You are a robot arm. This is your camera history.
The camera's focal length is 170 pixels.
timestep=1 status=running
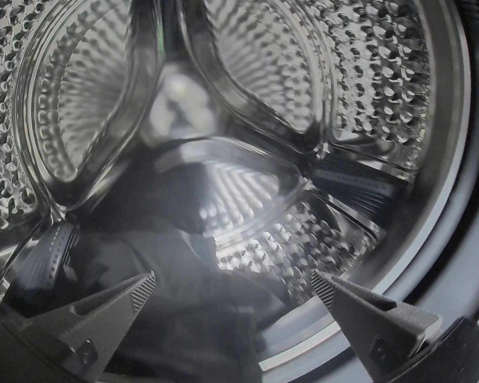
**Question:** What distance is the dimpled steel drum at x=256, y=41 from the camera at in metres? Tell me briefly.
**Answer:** Roughly 0.183 m from the viewpoint.

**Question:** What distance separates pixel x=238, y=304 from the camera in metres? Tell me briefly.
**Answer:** The camera is 0.138 m from pixel x=238, y=304.

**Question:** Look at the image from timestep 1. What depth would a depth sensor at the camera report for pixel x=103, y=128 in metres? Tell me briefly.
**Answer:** 0.165 m from the camera.

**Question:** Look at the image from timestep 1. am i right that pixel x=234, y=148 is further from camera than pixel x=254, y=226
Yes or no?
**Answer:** no

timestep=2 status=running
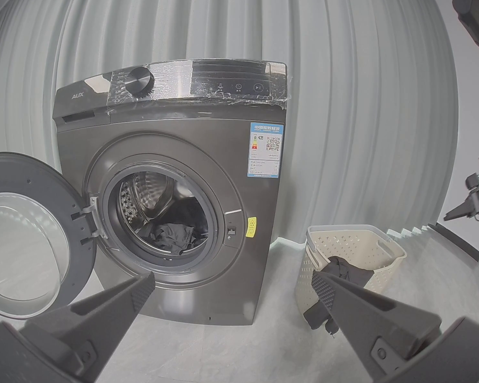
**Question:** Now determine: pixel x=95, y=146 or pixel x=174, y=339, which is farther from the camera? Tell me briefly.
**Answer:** Probably pixel x=174, y=339.

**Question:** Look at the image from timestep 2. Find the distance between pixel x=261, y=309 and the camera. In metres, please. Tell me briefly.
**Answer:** 0.644 m.

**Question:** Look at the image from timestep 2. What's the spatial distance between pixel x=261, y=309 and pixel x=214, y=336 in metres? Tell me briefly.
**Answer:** I get 0.235 m.

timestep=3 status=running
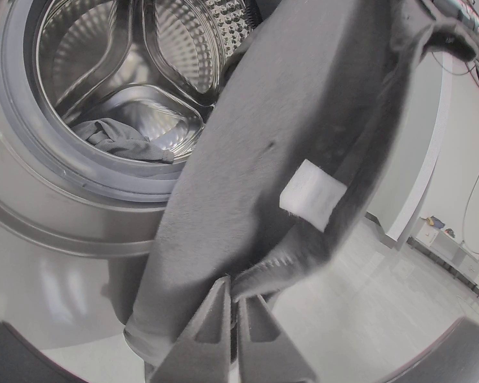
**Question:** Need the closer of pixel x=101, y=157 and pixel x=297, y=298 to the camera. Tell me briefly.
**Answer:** Pixel x=101, y=157, it seems.

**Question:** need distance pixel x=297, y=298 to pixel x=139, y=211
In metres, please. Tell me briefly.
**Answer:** 0.555 m or so.

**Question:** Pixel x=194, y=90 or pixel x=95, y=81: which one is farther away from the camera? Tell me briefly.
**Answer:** Pixel x=194, y=90 is further away.

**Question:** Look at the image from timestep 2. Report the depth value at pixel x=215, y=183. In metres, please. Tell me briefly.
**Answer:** About 0.366 m.

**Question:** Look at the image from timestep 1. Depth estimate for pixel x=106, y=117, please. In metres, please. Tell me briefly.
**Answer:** That's 0.161 m.

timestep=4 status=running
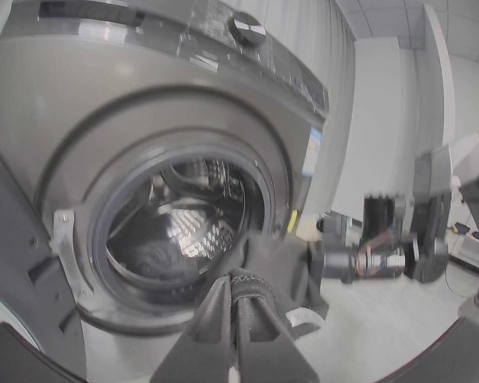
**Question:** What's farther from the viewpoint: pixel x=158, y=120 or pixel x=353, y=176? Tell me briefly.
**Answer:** Pixel x=353, y=176 lies farther out.

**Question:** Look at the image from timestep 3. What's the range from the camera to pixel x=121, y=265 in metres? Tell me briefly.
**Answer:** Estimated at 0.156 m.

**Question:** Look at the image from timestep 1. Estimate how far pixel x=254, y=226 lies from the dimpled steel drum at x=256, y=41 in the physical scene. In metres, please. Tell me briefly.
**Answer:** I'd say 0.315 m.

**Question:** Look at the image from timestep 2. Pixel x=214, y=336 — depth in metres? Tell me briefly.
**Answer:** The camera is 0.515 m from pixel x=214, y=336.

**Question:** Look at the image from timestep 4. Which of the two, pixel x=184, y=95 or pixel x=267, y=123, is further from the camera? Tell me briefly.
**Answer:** The farther one is pixel x=267, y=123.

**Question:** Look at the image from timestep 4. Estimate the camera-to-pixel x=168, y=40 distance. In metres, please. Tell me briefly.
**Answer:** It's roughly 0.134 m from the lens.

